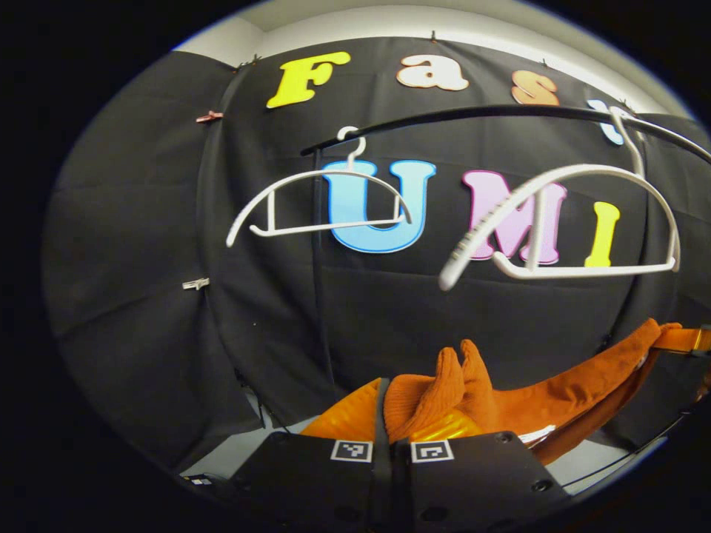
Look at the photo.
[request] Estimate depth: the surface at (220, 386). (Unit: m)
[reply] 0.822 metres
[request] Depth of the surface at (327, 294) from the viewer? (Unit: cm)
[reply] 77.0 centimetres
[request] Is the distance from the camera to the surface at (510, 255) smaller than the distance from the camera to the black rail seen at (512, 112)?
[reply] no
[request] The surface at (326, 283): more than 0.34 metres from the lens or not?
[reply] yes
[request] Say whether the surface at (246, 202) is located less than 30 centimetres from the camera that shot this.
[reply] no
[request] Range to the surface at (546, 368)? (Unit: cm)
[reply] 56.5 centimetres
